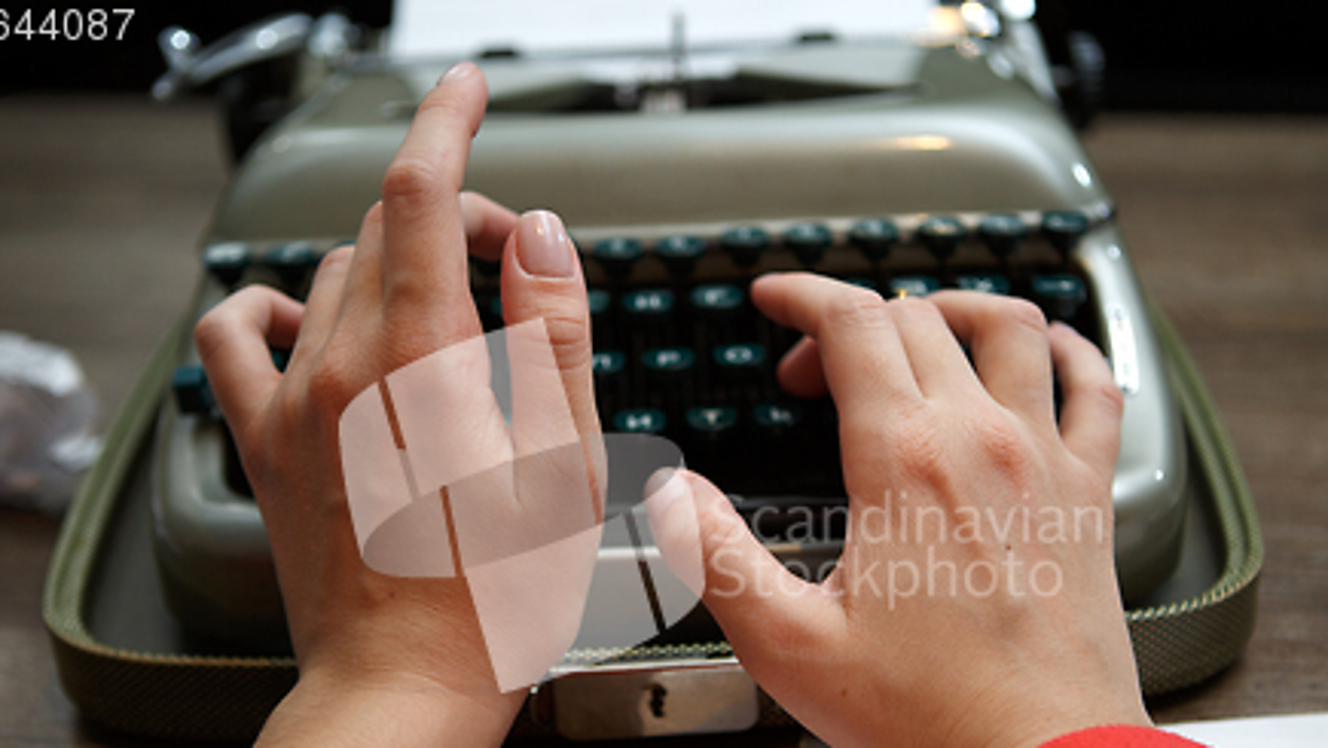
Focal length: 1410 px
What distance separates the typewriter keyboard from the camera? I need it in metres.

approx. 0.398 m

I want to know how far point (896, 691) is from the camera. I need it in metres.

approx. 0.290 m

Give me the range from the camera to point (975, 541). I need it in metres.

approx. 0.301 m

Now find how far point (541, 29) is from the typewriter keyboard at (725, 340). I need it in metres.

approx. 0.182 m

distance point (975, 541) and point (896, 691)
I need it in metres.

approx. 0.038 m

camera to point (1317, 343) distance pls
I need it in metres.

approx. 0.509 m

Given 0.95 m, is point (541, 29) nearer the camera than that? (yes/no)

yes

